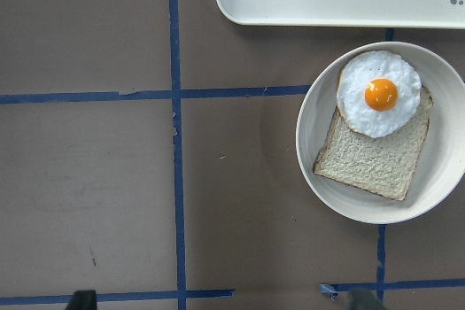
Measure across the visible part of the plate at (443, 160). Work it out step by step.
True size ≈ 19.7 cm
Edge pixels: (381, 42), (381, 222)
Size in the image = 222 - 42 = 180 px
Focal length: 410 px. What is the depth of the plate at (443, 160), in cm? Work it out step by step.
Depth = focal length × true size / size in the image = 410 × 19.7 / 180 = 44.9 cm
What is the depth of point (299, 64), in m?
0.462
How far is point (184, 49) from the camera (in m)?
0.458
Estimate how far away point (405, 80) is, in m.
0.442
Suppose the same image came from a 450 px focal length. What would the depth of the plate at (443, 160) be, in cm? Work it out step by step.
Depth = focal length × true size / size in the image = 450 × 19.7 / 180 = 49.2 cm
